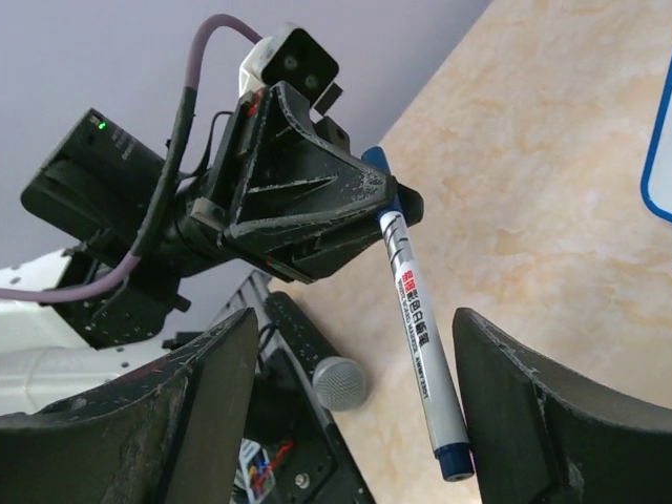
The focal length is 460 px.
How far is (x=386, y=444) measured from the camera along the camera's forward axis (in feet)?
1.296

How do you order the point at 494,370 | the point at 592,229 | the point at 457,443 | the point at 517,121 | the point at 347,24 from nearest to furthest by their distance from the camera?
the point at 494,370
the point at 457,443
the point at 592,229
the point at 517,121
the point at 347,24

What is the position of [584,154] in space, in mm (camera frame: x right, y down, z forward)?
(225, -88, 395)

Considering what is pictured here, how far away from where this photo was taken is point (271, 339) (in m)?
0.594

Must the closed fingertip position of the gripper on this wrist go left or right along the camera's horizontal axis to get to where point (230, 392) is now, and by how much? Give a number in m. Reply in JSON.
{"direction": "left", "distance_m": 0.031}

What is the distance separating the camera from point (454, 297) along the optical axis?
425mm

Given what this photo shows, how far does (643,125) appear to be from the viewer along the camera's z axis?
14.34 inches

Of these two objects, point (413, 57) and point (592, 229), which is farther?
point (413, 57)

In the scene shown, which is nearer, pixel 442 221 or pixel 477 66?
pixel 442 221

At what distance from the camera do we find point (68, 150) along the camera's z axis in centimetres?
25.3

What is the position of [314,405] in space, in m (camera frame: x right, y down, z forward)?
(-0.022, 0.166, 0.492)

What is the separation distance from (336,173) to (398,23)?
1.863ft

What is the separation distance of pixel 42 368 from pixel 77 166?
0.220 metres

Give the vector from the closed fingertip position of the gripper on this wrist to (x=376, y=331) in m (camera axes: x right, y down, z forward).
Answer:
(0.037, 0.063, 0.332)

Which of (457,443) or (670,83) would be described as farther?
(670,83)

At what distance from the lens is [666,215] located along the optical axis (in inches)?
11.48

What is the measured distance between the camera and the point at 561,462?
61mm

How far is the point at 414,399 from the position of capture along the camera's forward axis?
1.308 feet

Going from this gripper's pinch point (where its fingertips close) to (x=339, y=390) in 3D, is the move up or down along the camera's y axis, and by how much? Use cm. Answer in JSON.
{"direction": "down", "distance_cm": 10.8}

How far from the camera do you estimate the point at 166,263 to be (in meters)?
0.309

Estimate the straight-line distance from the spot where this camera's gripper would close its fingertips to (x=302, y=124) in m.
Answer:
0.128

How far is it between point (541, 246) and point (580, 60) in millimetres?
227

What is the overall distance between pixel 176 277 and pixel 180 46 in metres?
0.398

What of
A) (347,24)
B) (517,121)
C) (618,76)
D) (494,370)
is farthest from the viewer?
(347,24)

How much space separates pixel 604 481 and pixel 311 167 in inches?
7.45

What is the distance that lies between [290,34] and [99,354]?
304 millimetres

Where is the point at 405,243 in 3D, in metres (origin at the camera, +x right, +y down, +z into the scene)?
(0.026, -0.003, 0.168)
